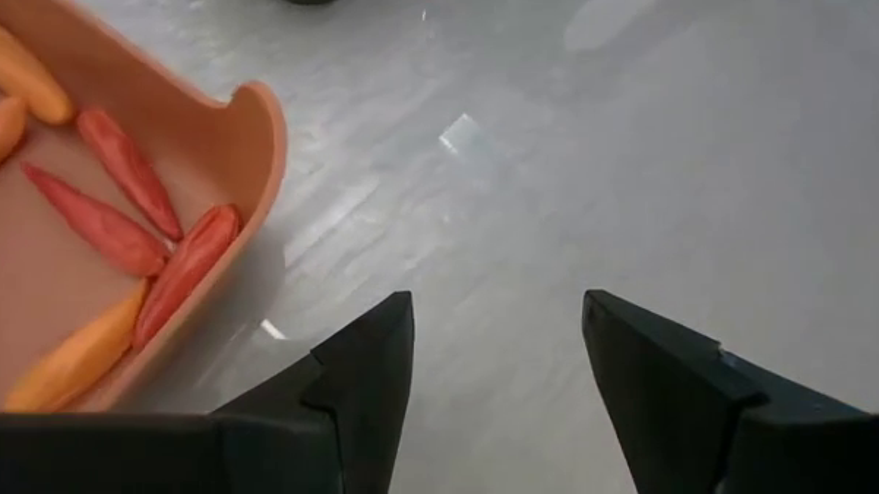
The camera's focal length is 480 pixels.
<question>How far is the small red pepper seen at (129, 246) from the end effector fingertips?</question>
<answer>~138 millimeters.</answer>
